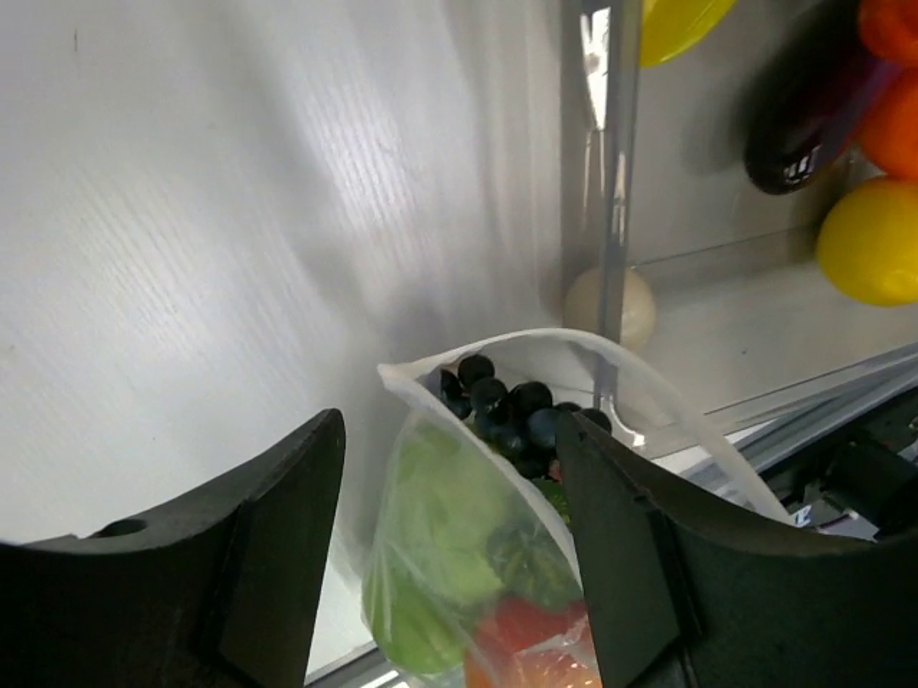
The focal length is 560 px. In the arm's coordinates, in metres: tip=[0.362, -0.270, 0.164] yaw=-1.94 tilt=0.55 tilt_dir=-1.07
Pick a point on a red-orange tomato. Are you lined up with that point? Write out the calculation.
Red-orange tomato: at (887, 22)
Going straight down, the gripper lands at: (344, 259)
Offset right in the picture ≈ 0.238 m
Offset up in the picture ≈ 0.107 m
Picture right, in the arm's axes = (cos(yaw), sin(yaw)) = (cos(-1.94), sin(-1.94)) = (-0.361, -0.933)
Picture up, in the arm's axes = (-sin(yaw), cos(yaw)) = (0.933, -0.361)
Move = offset right * picture right + offset up * picture up = 0.238 * (-0.361, -0.933) + 0.107 * (0.933, -0.361) = (0.014, -0.261) m
New position = tip + move = (0.362, -0.270) + (0.014, -0.261) = (0.376, -0.531) m
Distance to move = sqrt(0.014^2 + (-0.261)^2) = 0.261 m
Lined up (within 0.02 m)? 0.261 >= 0.02, so no
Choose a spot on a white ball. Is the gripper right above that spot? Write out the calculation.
White ball: at (581, 304)
Going straight down, the gripper lands at: (344, 259)
Offset right in the picture ≈ 0.116 m
Offset up in the picture ≈ -0.026 m
Picture right, in the arm's axes = (cos(yaw), sin(yaw)) = (cos(-1.94), sin(-1.94)) = (-0.361, -0.933)
Picture up, in the arm's axes = (-sin(yaw), cos(yaw)) = (0.933, -0.361)
Move = offset right * picture right + offset up * picture up = 0.116 * (-0.361, -0.933) + (-0.026) * (0.933, -0.361) = (-0.066, -0.099) m
New position = tip + move = (0.362, -0.270) + (-0.066, -0.099) = (0.296, -0.369) m
Distance to move = sqrt((-0.066)^2 + (-0.099)^2) = 0.119 m
Lined up (within 0.02 m)? 0.119 >= 0.02, so no
